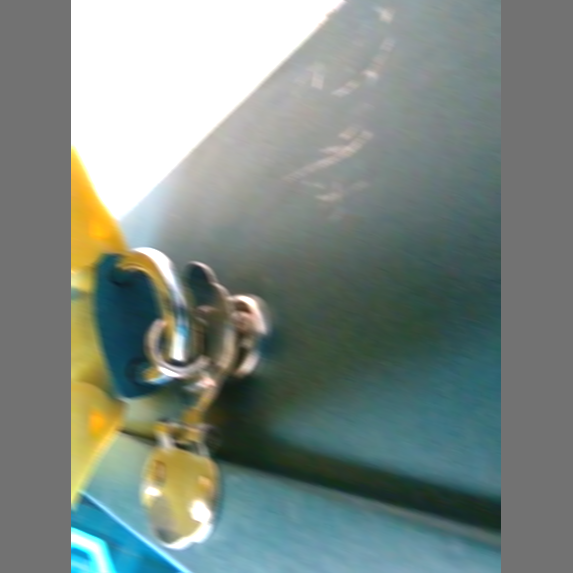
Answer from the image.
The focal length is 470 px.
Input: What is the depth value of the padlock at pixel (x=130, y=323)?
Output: approximately 3.1 inches
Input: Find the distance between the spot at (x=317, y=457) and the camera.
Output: approximately 2.1 inches
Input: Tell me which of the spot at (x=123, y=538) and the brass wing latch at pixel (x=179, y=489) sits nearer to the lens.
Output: the brass wing latch at pixel (x=179, y=489)
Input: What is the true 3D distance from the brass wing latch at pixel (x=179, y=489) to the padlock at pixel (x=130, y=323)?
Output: approximately 1.1 inches
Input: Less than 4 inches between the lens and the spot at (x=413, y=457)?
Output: yep
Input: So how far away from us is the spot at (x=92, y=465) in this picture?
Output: approximately 2.9 inches
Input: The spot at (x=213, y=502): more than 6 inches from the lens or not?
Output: nope
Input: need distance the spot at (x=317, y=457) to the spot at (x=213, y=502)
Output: approximately 0.7 inches
